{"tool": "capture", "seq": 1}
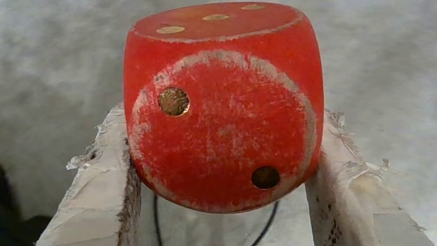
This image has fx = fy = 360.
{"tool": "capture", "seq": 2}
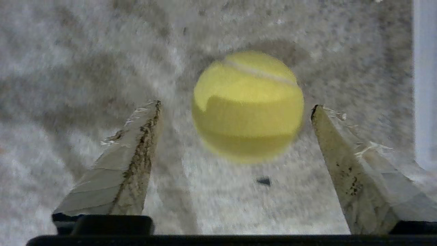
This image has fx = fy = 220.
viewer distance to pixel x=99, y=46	14.7 cm
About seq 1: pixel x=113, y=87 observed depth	46.7 cm
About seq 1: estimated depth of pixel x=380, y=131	48.8 cm
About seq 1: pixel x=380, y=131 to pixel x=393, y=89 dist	5.6 cm
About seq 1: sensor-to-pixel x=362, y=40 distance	46.5 cm
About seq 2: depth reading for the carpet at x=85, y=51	14.9 cm
